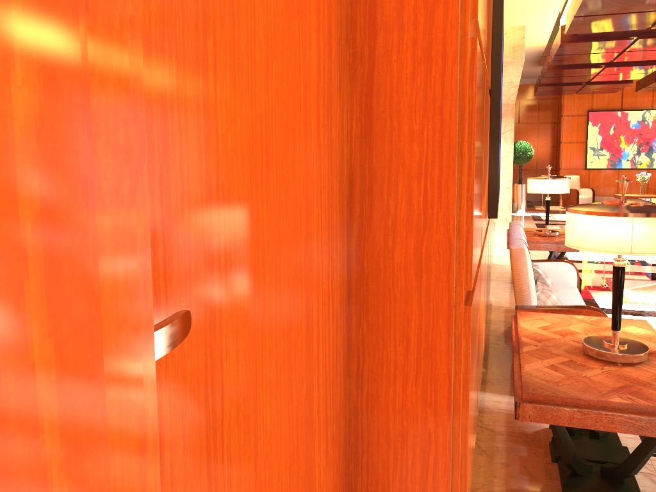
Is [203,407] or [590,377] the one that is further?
[590,377]

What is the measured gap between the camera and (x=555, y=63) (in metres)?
10.9

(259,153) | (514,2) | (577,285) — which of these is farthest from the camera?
(514,2)

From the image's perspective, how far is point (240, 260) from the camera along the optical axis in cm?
103

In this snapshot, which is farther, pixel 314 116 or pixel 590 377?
pixel 590 377

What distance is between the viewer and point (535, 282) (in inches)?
163

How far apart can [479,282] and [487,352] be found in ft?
7.35

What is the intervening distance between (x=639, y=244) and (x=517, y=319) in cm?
99

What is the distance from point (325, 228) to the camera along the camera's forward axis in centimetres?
153

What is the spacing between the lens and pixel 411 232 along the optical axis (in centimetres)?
168

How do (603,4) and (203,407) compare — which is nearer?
(203,407)

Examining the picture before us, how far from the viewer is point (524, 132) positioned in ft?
64.1

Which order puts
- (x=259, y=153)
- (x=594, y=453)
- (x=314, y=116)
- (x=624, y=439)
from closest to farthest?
(x=259, y=153) < (x=314, y=116) < (x=594, y=453) < (x=624, y=439)

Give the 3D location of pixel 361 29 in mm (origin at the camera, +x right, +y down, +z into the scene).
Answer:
(99, -569, 1663)

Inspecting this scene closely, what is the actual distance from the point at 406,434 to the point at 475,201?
0.75 metres

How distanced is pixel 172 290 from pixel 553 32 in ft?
43.3

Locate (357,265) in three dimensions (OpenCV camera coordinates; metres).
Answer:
(0.09, 0.13, 1.75)

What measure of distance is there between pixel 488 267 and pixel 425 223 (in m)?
2.66

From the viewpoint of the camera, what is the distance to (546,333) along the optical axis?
2.88 metres

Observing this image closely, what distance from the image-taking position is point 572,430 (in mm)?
2861

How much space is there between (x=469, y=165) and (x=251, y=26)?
0.87 m

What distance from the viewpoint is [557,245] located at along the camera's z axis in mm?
6003

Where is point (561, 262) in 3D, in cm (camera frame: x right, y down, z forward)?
(205, 34, 498)
